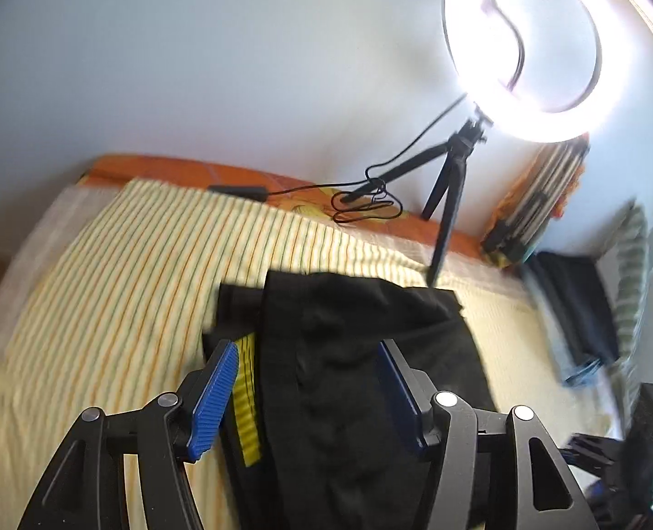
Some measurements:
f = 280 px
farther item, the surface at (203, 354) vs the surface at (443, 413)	surface at (203, 354)
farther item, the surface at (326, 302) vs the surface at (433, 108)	surface at (433, 108)
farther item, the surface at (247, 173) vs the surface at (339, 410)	surface at (247, 173)
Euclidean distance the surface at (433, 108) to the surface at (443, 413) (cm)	36.4
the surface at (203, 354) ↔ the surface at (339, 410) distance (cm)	10.3
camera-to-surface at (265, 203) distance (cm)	31.9
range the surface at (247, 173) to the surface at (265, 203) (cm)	6.5
